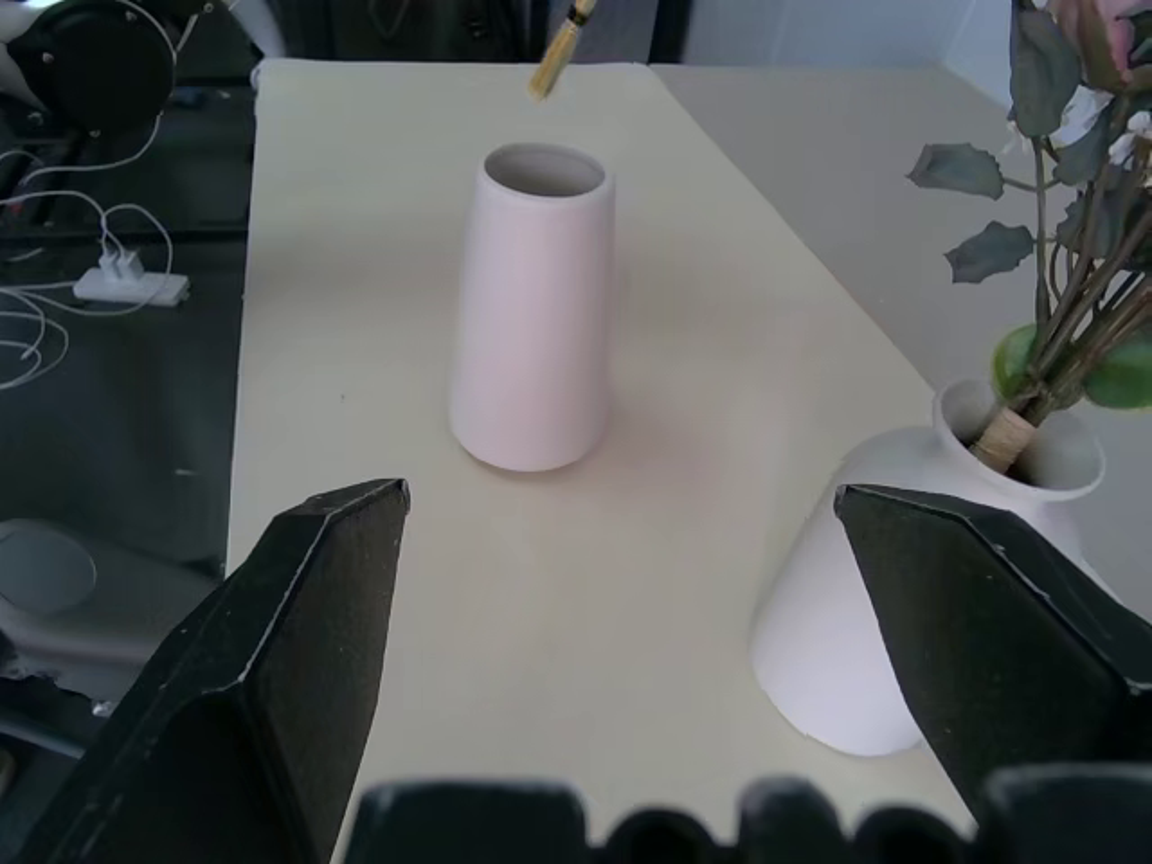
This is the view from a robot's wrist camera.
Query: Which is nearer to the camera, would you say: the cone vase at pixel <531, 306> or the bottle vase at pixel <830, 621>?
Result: the bottle vase
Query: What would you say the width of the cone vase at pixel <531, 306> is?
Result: 6.3 cm
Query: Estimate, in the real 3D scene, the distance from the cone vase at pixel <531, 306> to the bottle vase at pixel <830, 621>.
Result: 15.9 cm
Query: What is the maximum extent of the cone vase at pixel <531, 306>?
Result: 14.4 cm
